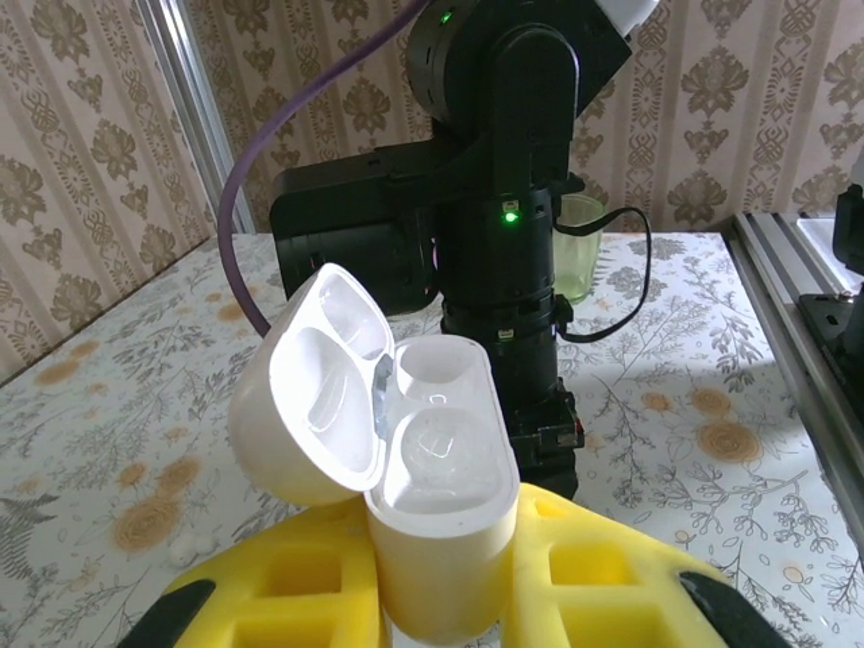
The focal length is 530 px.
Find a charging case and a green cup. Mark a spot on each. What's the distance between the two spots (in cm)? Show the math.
Charging case: at (343, 412), depth ≈ 7.4 cm
Green cup: at (577, 253), depth ≈ 48.7 cm
Difference across the image ≈ 16.3 cm
Depth difference = 48.7 − 7.4 = 41.3 cm
Straight-line distance = √(difference across the image² + depth difference²) = √(16.3² + 41.3²) = 44.4 cm
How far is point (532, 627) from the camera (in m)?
0.055
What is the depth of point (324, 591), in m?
0.071
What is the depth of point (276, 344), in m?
0.068
